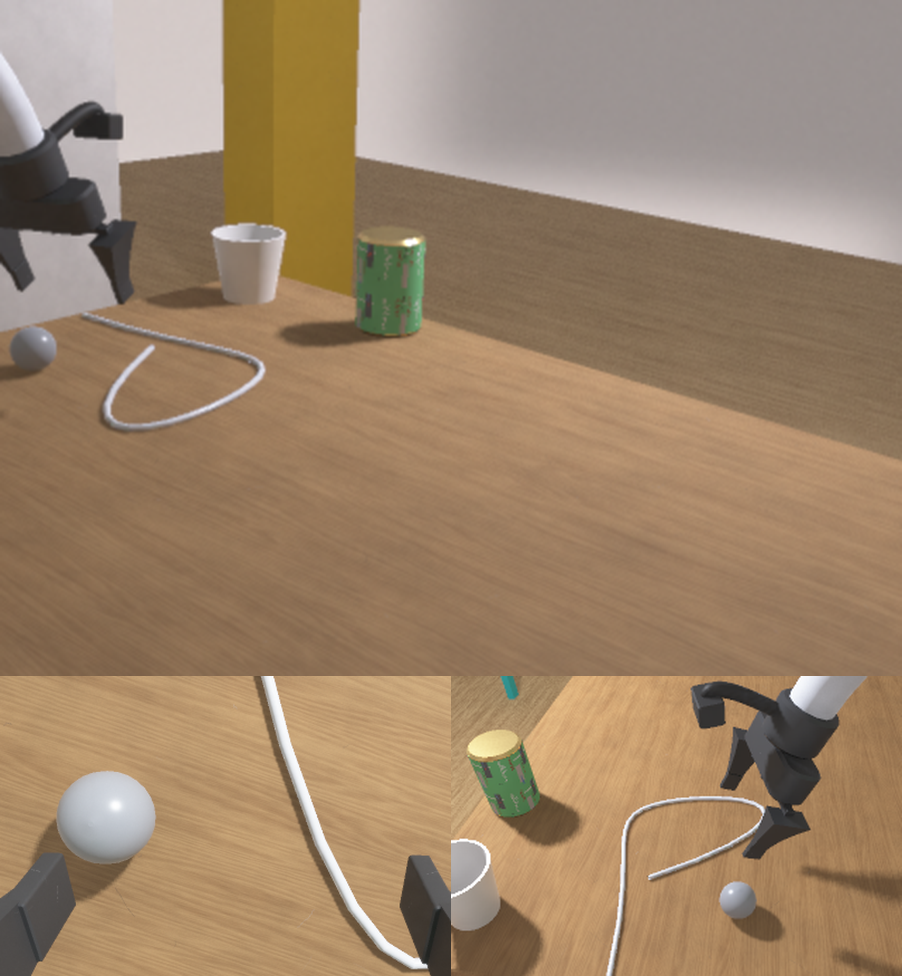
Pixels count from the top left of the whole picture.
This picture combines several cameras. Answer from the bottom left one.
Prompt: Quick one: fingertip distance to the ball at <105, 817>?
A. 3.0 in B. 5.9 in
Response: A. 3.0 in

